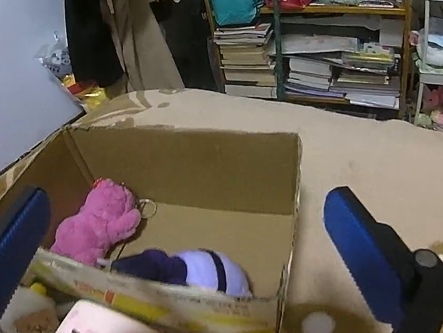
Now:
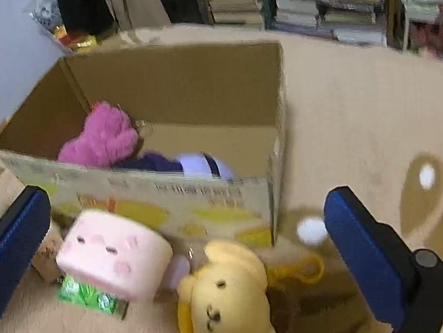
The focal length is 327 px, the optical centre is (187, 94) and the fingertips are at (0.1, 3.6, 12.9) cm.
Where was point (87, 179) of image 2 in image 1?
[85, 273]
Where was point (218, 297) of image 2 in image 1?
out of view
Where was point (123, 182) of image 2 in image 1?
[122, 283]
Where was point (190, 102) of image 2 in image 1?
[198, 187]
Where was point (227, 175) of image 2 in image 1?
[234, 282]
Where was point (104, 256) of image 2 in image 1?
out of view
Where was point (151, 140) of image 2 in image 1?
[154, 221]
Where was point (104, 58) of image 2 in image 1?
[109, 132]
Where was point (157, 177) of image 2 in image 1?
[160, 287]
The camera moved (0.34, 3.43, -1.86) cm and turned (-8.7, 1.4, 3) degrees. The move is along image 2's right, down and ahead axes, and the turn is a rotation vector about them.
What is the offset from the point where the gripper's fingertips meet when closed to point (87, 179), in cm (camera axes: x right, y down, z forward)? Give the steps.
In image 1: (85, 273)
Lens distortion: too large to triangulate
Depth by eye: about 23.0 cm
Right of the camera: about -7.4 cm
Down from the camera: about 6.3 cm
From the fingertips = (right, down, depth) - fingertips = (-7.4, 6.3, 23.0) - (0.1, 3.6, 12.9) = (-7.5, 2.7, 10.1) cm
If I closed now, would that point be between the fingertips? no
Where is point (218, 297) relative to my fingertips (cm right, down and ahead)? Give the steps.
In image 1: out of view, so can't triangulate
Depth by eye: about 18.6 cm
Right of the camera: about 2.0 cm
Down from the camera: about 13.4 cm
From the fingertips = (right, down, depth) - fingertips = (2.0, 13.4, 18.6) - (0.1, 3.6, 12.9) = (1.9, 9.8, 5.7) cm
If I closed now, would that point be between the fingertips? no
